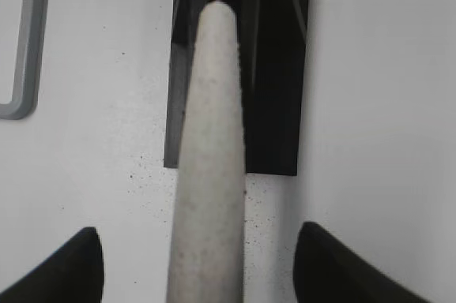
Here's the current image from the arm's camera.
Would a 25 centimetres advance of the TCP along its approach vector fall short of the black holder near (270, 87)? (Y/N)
N.

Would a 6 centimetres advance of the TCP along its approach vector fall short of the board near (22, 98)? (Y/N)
Y.

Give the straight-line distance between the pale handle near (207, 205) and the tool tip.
Roughly 4.2 centimetres.

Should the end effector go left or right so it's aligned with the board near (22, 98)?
Left.

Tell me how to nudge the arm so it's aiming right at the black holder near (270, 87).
4.3 centimetres right / 2.6 centimetres up.

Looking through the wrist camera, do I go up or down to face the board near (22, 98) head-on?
Up.

